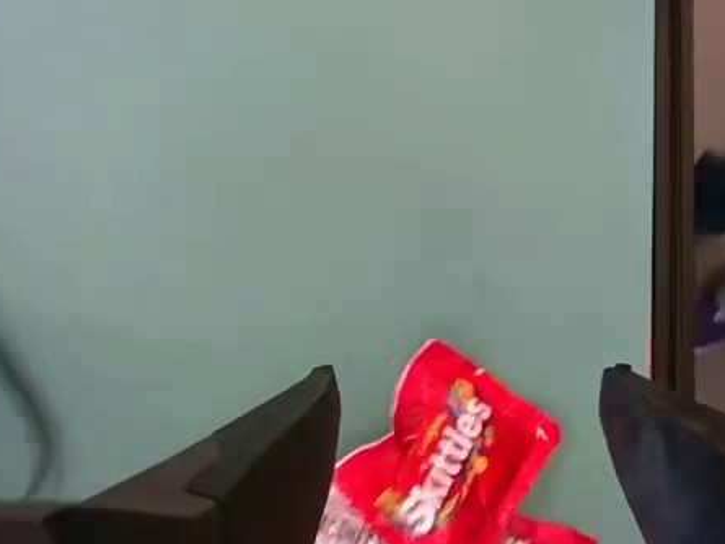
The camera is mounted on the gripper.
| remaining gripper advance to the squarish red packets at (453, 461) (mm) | 83 |
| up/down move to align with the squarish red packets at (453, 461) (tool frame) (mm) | 81 down |
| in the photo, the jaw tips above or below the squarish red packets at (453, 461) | above |
